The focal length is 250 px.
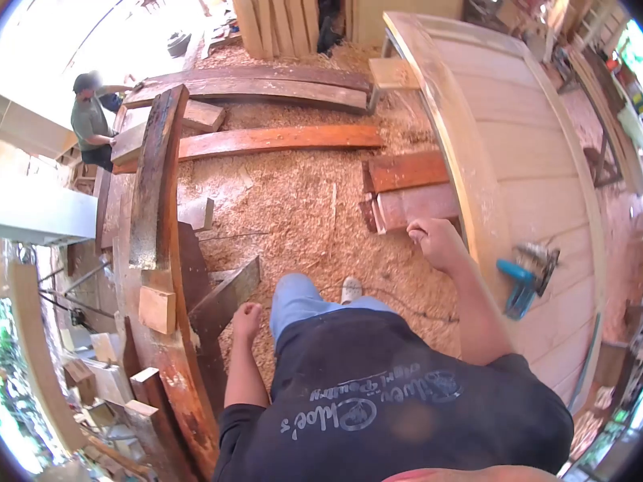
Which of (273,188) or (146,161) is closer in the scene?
(146,161)

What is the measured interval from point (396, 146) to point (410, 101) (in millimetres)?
528

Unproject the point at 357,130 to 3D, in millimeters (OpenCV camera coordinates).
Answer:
(224, -693, 1437)

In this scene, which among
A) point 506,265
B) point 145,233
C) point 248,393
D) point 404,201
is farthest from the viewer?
point 404,201

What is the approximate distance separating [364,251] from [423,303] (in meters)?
0.479

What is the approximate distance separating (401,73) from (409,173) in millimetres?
462

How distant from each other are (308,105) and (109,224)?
270.5cm

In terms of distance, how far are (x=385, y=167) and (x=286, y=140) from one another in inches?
27.67

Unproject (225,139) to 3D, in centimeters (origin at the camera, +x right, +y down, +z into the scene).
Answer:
(-63.9, -66.9, 144.5)

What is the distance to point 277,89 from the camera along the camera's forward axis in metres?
1.442

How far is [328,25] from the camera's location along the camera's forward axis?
1408 mm

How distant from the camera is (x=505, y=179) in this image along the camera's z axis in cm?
59.2

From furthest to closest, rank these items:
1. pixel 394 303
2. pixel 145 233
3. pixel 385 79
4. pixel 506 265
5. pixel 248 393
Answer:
pixel 394 303, pixel 385 79, pixel 145 233, pixel 506 265, pixel 248 393

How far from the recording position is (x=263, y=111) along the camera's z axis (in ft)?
5.013

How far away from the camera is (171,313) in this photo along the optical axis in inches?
24.77

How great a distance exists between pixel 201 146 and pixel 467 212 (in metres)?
1.597

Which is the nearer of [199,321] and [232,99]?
[199,321]

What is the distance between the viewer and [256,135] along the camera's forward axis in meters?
1.431

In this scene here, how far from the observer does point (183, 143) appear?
1421mm

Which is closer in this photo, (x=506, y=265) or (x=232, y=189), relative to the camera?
(x=506, y=265)

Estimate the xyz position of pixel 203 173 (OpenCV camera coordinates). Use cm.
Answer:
(-82.6, -46.3, 153.4)

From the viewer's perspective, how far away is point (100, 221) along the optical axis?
2.124 m

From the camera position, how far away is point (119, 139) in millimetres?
1338
